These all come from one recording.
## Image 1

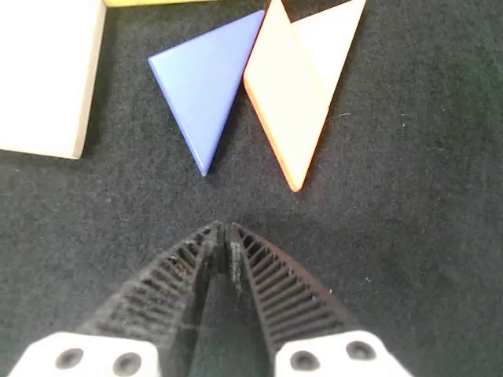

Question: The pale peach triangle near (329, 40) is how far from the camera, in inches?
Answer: 5.4

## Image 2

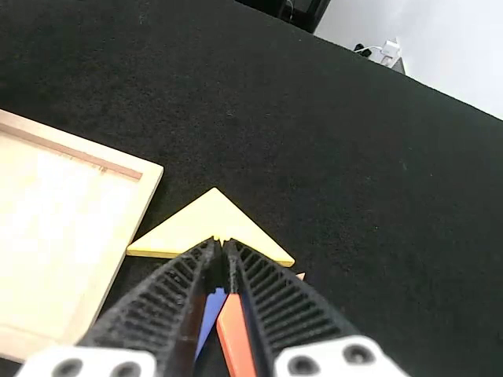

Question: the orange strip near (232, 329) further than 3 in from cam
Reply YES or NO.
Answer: YES

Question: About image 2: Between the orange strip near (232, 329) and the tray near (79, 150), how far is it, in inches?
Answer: 5.3

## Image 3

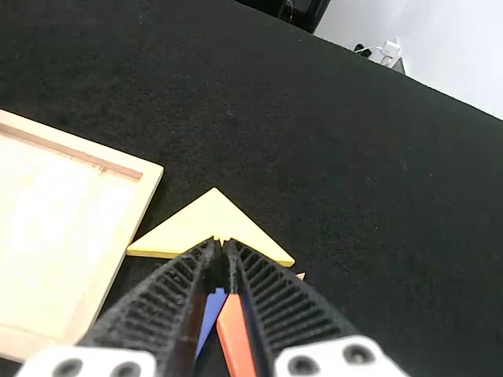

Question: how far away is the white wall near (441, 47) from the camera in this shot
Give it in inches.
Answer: 39.7

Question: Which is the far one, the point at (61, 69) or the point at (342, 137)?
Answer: point at (342, 137)

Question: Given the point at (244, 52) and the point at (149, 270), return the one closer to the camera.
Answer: point at (149, 270)

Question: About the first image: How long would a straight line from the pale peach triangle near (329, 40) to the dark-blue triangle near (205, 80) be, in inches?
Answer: 2.0

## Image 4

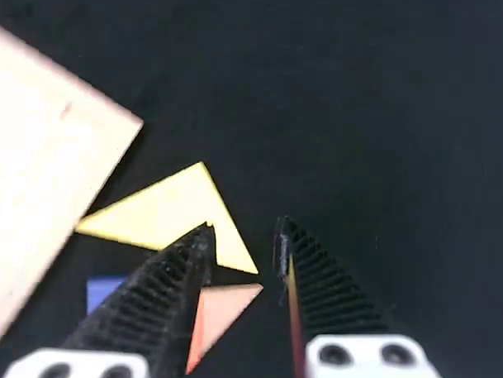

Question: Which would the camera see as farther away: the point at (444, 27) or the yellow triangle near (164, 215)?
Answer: point at (444, 27)

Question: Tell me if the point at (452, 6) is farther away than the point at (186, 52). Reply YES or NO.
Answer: YES

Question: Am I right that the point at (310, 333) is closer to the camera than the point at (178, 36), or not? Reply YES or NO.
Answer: YES

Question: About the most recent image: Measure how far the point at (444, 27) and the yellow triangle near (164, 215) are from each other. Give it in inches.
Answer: 8.7

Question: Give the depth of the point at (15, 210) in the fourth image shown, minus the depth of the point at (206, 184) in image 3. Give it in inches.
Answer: -2.2

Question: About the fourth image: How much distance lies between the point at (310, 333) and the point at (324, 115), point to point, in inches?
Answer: 6.5

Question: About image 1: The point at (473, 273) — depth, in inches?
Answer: 5.5

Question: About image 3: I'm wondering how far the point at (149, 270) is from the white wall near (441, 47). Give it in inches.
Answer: 43.4

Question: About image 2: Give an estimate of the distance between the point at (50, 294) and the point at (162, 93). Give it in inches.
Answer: 6.1

